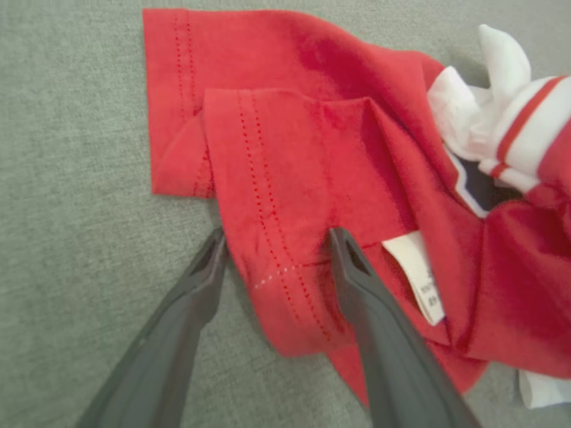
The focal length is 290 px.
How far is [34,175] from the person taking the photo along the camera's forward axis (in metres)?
0.086

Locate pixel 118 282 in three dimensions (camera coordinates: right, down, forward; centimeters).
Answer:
(-4.9, 2.0, 8.3)

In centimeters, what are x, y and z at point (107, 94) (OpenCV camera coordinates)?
(-6.5, -4.4, 10.1)

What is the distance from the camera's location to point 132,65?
0.355ft

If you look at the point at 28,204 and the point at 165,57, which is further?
the point at 165,57

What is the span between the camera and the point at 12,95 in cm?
9.2

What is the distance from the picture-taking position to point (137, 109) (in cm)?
10.3

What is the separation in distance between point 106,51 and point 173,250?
8.5cm

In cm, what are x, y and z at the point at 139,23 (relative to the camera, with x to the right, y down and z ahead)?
(-6.1, -8.0, 11.5)

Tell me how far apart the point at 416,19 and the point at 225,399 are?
0.226 metres

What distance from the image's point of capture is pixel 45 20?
10.6cm

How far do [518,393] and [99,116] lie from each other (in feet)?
0.664

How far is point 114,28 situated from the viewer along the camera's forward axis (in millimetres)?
112

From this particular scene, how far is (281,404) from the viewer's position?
9.2 centimetres

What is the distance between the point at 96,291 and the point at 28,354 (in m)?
0.022

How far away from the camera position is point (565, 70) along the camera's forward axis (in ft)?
0.735

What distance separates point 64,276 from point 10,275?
0.56 inches

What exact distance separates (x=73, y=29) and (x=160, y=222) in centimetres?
9.0

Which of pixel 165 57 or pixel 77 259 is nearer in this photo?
pixel 77 259

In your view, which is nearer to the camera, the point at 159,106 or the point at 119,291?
the point at 119,291

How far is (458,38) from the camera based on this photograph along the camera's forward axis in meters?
0.185
